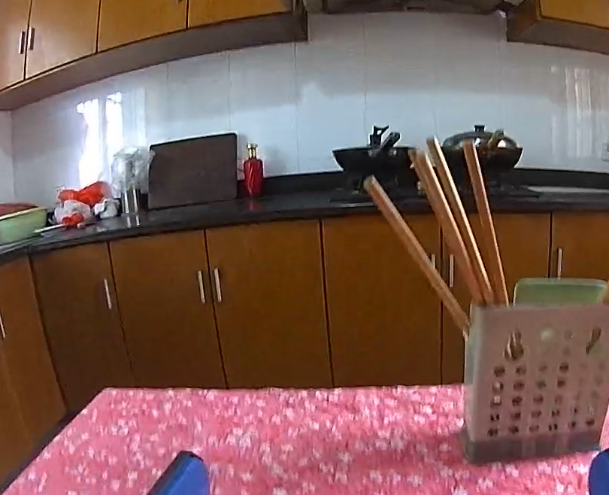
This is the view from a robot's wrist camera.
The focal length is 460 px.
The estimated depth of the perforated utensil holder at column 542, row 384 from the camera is 0.31 meters.
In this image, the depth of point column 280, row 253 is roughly 1.46 meters.
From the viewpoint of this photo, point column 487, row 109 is 1.84 meters away.
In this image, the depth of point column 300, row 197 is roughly 1.69 meters.
